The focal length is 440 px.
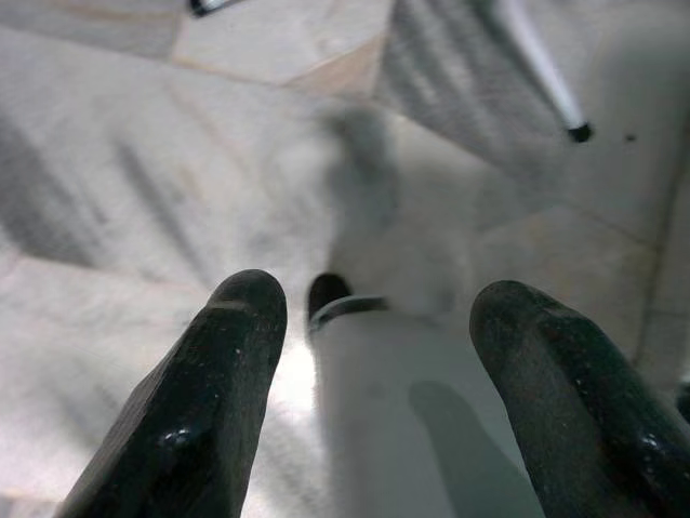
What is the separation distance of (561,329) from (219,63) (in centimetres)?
67.5

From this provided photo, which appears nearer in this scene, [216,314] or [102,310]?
[216,314]

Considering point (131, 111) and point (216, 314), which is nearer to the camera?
point (216, 314)

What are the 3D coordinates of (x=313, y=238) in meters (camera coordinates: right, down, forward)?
(-0.045, -0.030, 0.634)

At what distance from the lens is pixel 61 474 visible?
24.08 inches

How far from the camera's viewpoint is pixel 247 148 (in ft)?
2.084

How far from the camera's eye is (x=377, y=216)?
640mm

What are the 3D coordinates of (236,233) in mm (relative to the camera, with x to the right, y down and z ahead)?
(-154, -37, 630)

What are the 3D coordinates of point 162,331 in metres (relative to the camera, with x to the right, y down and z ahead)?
(-0.254, 0.101, 0.620)

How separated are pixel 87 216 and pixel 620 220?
836 millimetres

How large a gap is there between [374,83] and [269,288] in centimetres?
61.8

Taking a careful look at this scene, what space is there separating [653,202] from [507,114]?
34.0cm

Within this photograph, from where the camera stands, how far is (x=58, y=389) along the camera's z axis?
612 mm

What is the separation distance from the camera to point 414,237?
642mm

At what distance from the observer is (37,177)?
621 millimetres

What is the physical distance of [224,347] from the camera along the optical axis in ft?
0.217

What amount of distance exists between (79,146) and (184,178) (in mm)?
153

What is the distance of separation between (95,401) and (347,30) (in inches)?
25.18

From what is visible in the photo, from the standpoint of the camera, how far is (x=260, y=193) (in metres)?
0.633

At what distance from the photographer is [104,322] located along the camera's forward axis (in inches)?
24.28
